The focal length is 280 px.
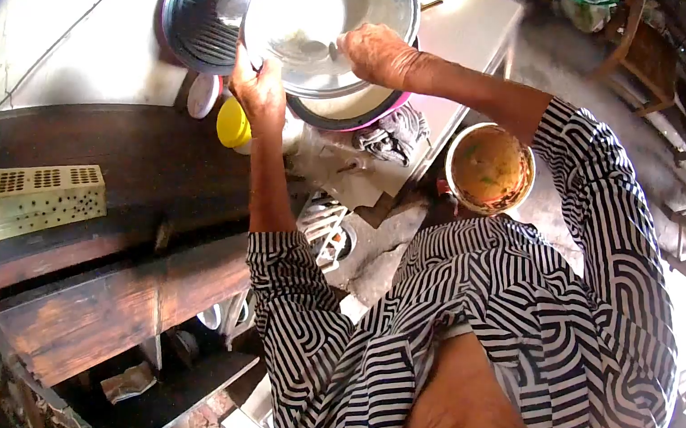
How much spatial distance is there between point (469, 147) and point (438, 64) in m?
0.825

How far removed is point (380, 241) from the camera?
1.375 metres

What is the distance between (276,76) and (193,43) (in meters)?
0.461

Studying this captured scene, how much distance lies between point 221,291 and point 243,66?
0.525m

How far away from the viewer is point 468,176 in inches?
38.33

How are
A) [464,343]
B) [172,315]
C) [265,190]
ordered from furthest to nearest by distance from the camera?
[172,315] > [265,190] > [464,343]

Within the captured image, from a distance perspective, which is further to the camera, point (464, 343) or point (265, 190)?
point (265, 190)

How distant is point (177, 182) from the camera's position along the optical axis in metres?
0.444

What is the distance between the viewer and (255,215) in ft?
1.023

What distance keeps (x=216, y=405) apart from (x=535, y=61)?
6.960 feet

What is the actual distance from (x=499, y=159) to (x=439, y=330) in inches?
37.46

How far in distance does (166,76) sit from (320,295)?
707 millimetres

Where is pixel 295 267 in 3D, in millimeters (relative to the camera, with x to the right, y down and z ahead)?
(-58, 65, 333)

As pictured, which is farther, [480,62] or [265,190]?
[480,62]

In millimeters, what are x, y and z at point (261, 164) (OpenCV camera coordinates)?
(-91, -54, 295)

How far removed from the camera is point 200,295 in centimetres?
53.6

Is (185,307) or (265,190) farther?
(185,307)

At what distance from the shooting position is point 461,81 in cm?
22.6

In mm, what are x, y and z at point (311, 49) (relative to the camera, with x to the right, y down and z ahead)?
(-55, -259, 379)

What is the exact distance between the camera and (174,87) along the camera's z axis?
0.632 m

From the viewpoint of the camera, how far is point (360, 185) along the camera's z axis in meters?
0.656

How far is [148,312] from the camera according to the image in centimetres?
40.1

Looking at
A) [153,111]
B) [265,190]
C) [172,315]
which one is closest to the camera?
[265,190]
